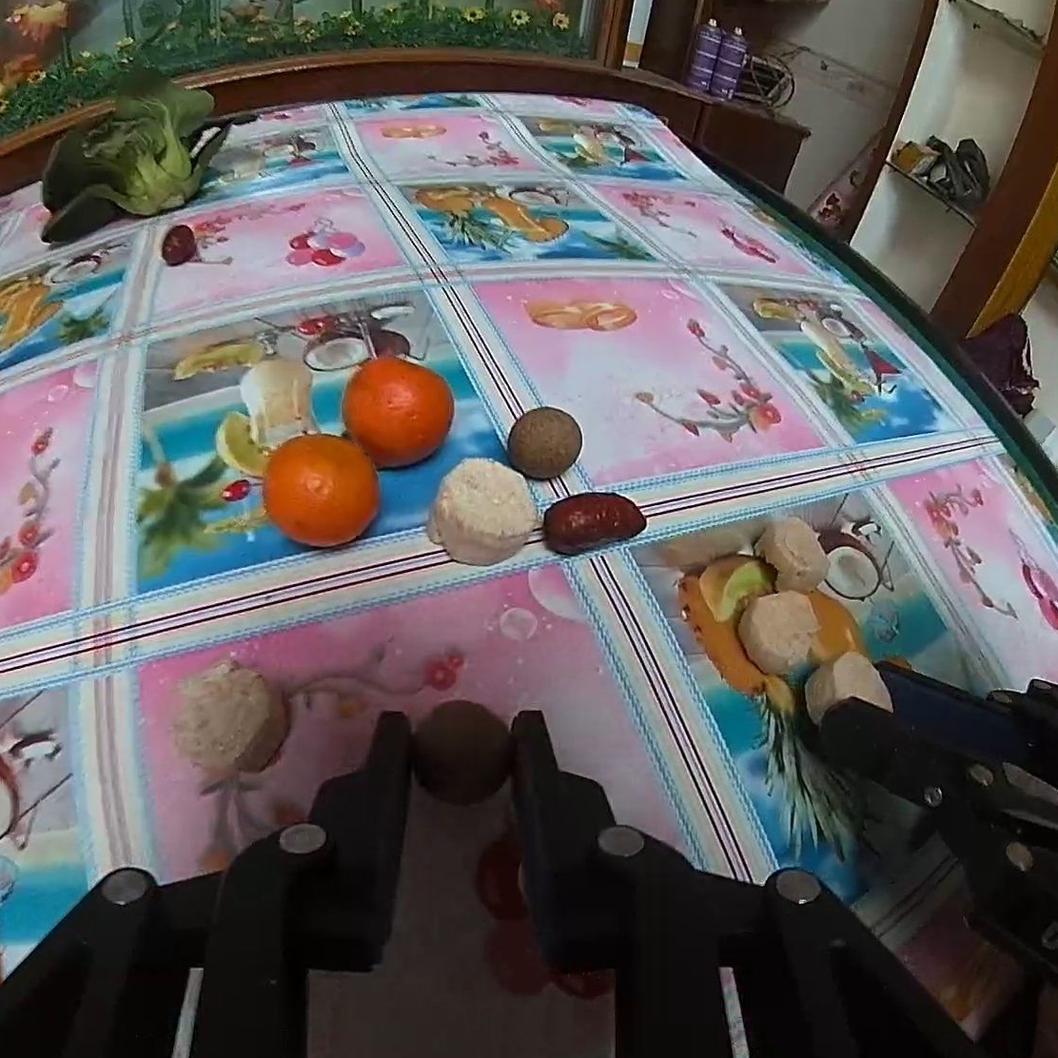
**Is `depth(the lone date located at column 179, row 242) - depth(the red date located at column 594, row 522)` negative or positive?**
Positive

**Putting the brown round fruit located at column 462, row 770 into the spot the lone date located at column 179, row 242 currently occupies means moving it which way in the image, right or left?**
Left

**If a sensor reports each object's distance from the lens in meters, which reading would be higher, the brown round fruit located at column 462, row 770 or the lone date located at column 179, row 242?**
The lone date

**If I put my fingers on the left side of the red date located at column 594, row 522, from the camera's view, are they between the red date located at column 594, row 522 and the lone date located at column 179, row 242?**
Yes

